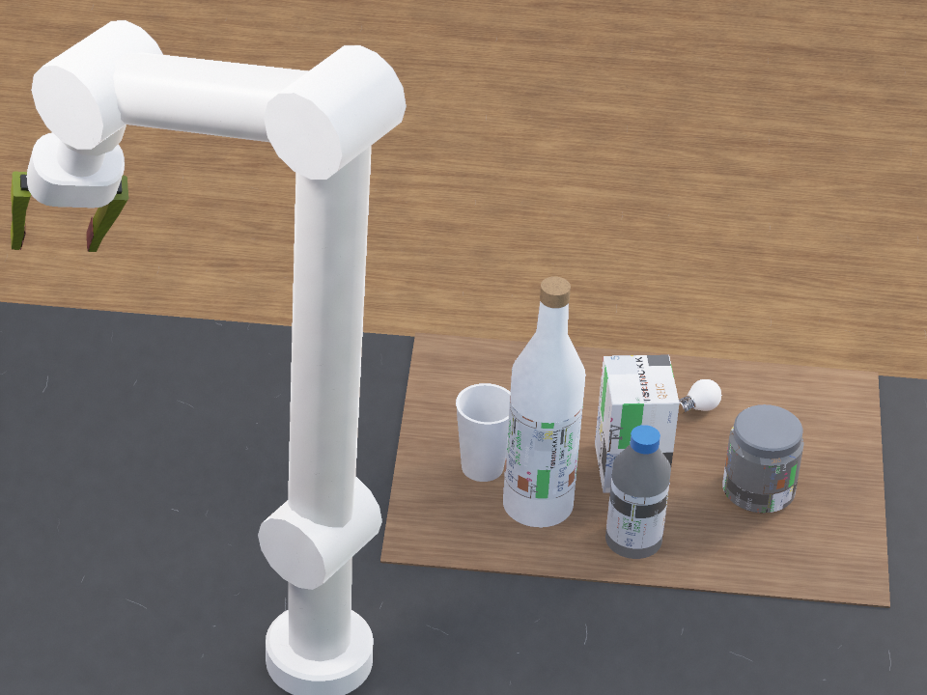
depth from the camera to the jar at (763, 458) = 9.2 ft
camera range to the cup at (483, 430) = 9.2 ft
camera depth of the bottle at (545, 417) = 8.9 ft
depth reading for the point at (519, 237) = 14.6 ft
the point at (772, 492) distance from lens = 9.3 ft
